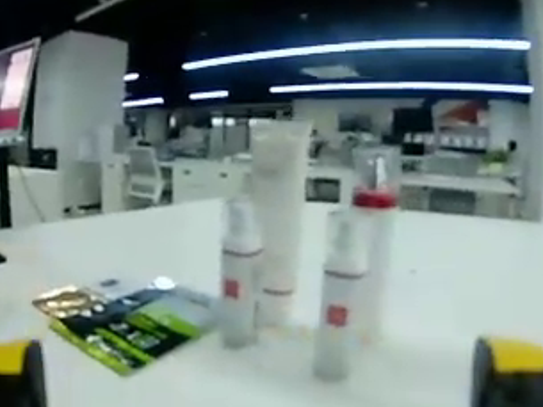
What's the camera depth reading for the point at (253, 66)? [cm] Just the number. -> 547
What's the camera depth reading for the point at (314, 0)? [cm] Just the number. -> 375
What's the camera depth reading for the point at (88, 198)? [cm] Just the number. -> 467
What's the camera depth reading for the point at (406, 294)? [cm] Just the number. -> 42
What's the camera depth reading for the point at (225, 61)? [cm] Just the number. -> 530
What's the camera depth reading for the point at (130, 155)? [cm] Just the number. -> 373
